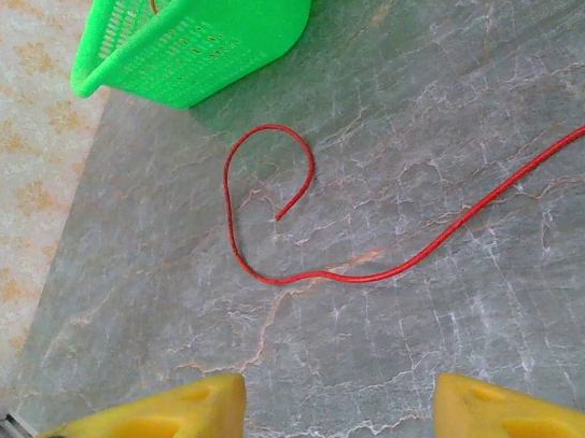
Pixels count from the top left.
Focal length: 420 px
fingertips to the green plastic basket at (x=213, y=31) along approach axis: 26 centimeters.
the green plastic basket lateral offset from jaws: 9 centimeters to the left.
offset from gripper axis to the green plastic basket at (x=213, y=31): 9 centimeters to the left, 7 centimeters up.
